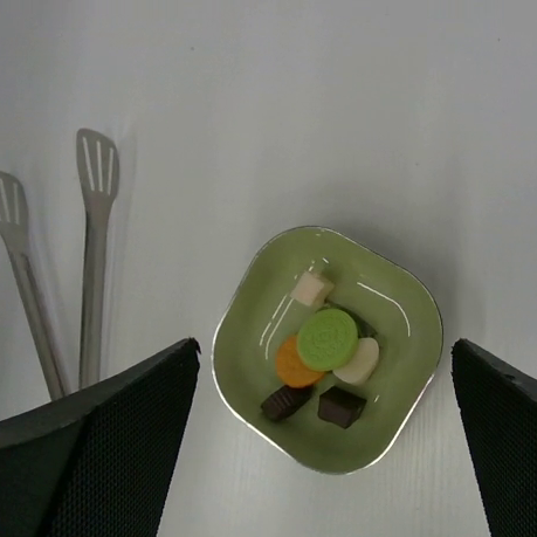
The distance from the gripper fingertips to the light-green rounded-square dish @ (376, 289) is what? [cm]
17.1 cm

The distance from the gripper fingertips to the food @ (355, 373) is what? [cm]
15.6 cm

